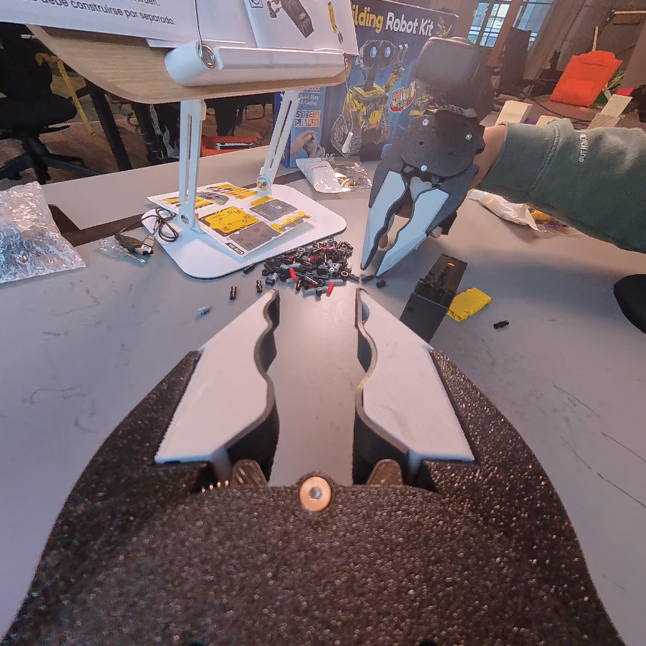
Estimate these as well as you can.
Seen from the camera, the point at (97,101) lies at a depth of 1373 mm.
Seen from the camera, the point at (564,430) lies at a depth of 200 mm.
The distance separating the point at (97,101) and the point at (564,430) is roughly 2137 mm.
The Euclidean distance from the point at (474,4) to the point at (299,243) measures 6152 mm.
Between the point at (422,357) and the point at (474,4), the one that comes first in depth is the point at (422,357).
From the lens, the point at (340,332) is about 244 mm away.
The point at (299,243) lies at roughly 333 mm from the camera.
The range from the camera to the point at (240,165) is 495 mm.
